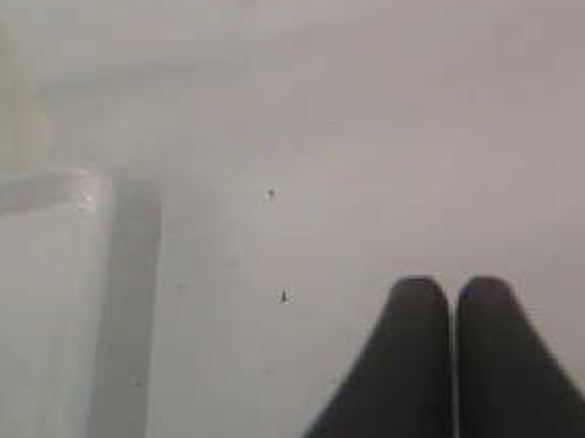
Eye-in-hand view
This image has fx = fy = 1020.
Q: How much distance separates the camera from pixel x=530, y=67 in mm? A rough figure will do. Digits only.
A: 457
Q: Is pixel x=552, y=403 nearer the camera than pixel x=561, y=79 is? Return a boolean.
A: True
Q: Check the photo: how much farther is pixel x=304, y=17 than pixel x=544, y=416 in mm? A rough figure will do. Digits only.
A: 449
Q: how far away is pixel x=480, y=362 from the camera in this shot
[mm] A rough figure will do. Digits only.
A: 96
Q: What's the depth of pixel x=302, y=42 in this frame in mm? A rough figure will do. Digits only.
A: 515
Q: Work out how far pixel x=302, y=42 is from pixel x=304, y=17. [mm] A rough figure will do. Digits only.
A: 26
